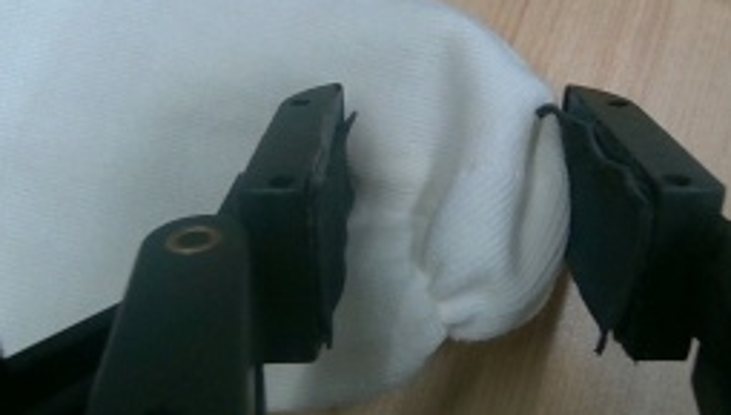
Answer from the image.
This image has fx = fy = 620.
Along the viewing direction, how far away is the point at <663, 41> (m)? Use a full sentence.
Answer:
From the viewpoint of this photo, the point at <663, 41> is 0.118 meters away.
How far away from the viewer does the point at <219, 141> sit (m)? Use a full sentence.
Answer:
From the viewpoint of this photo, the point at <219, 141> is 0.103 meters away.
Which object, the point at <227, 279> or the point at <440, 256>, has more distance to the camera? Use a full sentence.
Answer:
Of the point at <227, 279> and the point at <440, 256>, the more distant from the viewpoint is the point at <440, 256>.
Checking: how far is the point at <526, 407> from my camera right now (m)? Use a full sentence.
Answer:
From the viewpoint of this photo, the point at <526, 407> is 0.103 meters away.
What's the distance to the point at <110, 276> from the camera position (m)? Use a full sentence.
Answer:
From where the picture was taken, the point at <110, 276> is about 0.098 meters away.
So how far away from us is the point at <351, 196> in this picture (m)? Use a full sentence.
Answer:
From the viewpoint of this photo, the point at <351, 196> is 0.097 meters away.
